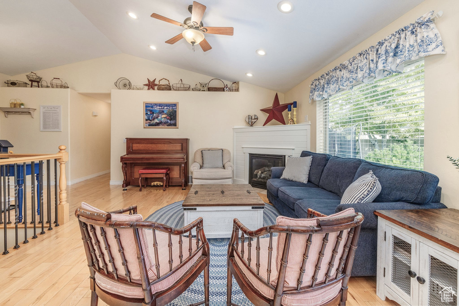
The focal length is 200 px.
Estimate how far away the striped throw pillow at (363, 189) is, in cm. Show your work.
Endpoints: (341, 204), (375, 176)
Actual span: about 37.3 cm
Apparent span = sqrt((375 - 341)^2 + (204 - 176)^2) = 44 px
Distance from the camera = focal length * actual span / apparent span = 200 * 37.3 / 44 = 169.5 cm
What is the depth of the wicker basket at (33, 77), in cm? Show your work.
Endpoints: (26, 74), (40, 81)
Actual span: about 37.9 cm
Apparent span = sqrt((40 - 26)^2 + (81 - 74)^2) = 16 px
Distance from the camera = focal length * actual span / apparent span = 200 * 37.9 / 16 = 473.8 cm
